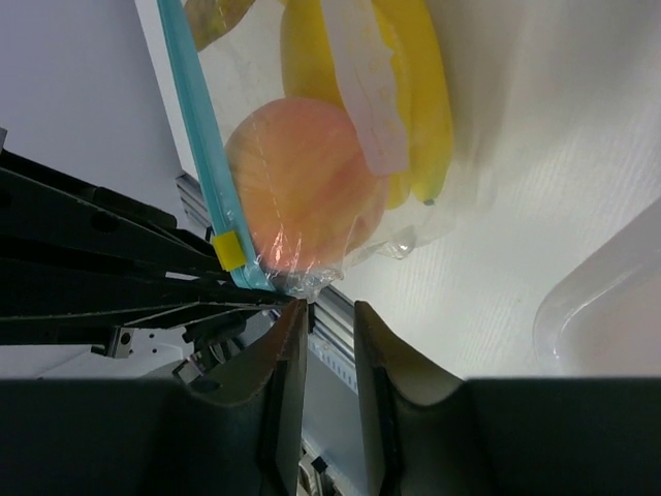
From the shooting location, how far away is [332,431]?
734 millimetres

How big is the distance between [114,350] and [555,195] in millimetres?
246

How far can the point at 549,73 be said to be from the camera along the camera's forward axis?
0.199 m

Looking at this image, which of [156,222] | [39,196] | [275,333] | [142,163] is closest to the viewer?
[275,333]

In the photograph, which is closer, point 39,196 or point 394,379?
point 394,379

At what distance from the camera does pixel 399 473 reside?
71 millimetres

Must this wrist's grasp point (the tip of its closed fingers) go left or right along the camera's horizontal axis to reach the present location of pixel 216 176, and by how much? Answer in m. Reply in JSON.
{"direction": "left", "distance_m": 0.045}

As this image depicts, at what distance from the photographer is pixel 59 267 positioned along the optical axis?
0.145 metres

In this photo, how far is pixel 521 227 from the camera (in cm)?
25.1

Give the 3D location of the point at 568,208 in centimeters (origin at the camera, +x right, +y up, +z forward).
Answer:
(13.0, 2.5, 22.3)

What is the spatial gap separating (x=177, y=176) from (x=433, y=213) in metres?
0.602

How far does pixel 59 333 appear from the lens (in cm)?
17.0

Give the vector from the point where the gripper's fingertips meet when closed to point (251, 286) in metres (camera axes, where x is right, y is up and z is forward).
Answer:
(-0.034, 0.005, 0.024)

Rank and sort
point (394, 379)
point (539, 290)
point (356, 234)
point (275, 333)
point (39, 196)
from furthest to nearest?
point (539, 290)
point (356, 234)
point (39, 196)
point (275, 333)
point (394, 379)

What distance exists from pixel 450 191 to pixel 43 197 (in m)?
0.231

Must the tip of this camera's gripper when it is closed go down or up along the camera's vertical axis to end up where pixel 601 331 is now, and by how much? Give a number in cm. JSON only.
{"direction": "down", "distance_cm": 2.8}

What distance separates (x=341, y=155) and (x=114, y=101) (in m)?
0.608

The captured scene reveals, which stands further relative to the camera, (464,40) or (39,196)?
(464,40)

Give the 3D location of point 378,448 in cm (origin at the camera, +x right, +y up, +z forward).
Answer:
(1.0, -4.6, 9.4)

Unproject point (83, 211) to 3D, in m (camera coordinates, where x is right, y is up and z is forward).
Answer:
(-0.094, 0.015, 0.149)

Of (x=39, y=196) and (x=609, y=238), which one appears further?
(x=609, y=238)

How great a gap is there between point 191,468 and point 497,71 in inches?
9.33

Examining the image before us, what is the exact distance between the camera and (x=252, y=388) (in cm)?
6.9

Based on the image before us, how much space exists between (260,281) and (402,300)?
9.29 inches

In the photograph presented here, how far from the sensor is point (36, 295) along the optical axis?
0.461 ft

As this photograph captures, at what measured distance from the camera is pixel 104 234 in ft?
0.502

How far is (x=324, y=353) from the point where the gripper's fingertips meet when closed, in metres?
0.450
